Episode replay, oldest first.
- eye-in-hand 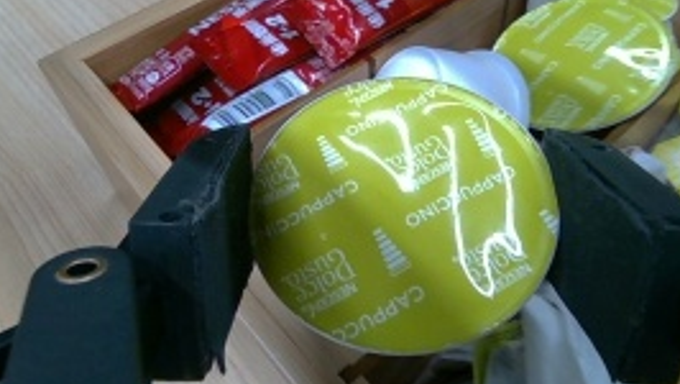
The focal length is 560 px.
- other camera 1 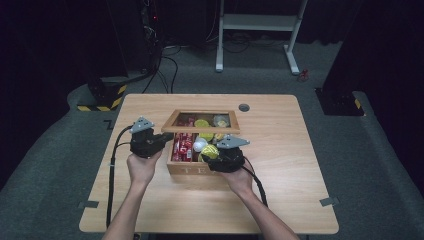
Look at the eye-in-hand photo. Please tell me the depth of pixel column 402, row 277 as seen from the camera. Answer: 77 millimetres
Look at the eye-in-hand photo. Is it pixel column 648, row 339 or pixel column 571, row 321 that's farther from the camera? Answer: pixel column 571, row 321
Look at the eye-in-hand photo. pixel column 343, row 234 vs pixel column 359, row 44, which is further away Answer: pixel column 359, row 44
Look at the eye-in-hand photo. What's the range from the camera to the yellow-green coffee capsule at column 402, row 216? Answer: 80 millimetres
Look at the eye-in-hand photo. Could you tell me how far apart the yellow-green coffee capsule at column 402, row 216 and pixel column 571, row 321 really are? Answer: 57 millimetres
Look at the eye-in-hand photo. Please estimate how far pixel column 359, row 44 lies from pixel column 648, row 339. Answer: 124 millimetres
